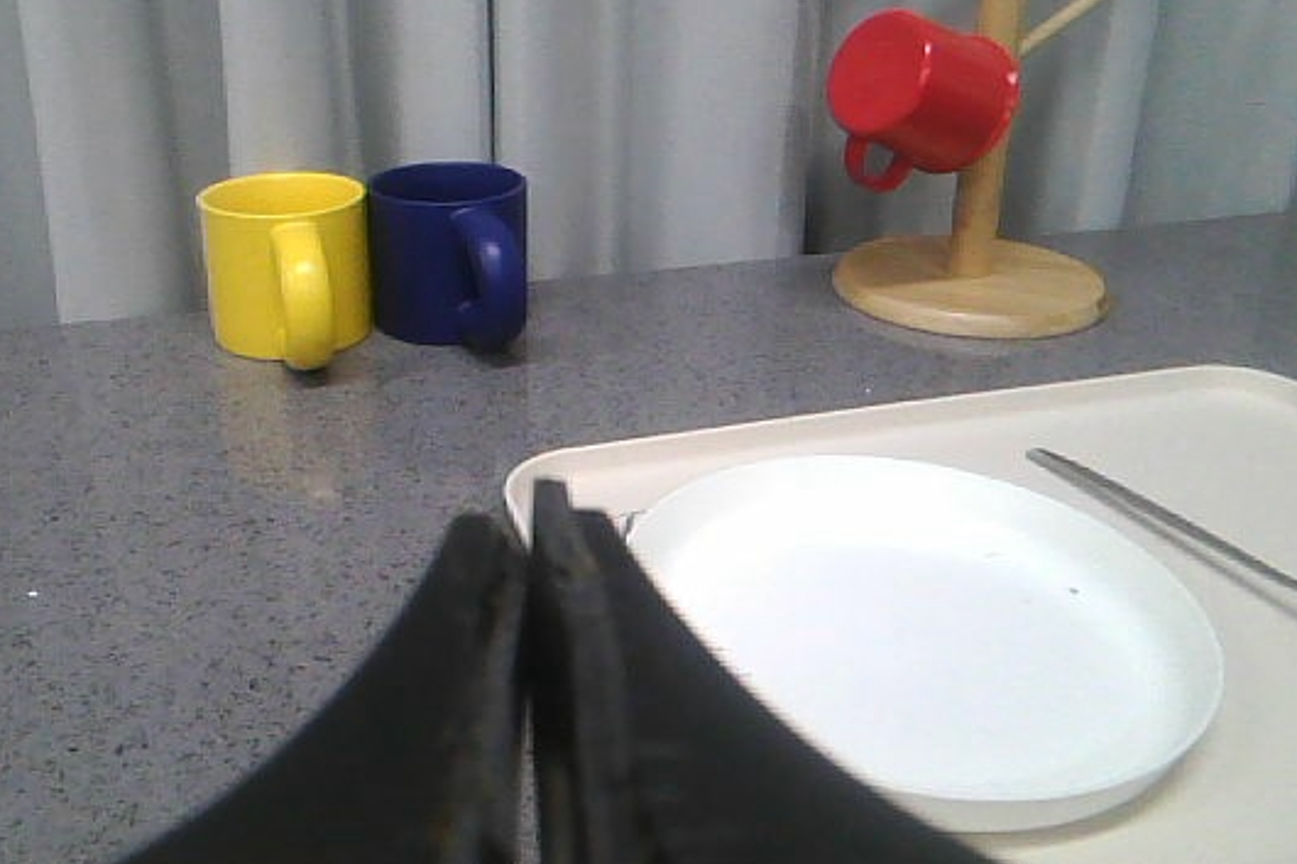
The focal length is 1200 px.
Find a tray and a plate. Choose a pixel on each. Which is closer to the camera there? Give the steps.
Tray: at (1202, 855), depth: about 31.7 cm
Plate: at (997, 659), depth: about 39.1 cm
Comparison: 31.7 < 39.1
Closer: tray
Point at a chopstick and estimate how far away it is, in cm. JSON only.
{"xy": [1153, 517], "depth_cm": 47.1}
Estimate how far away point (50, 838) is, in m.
0.33
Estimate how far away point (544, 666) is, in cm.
10.6
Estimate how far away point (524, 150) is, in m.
0.71
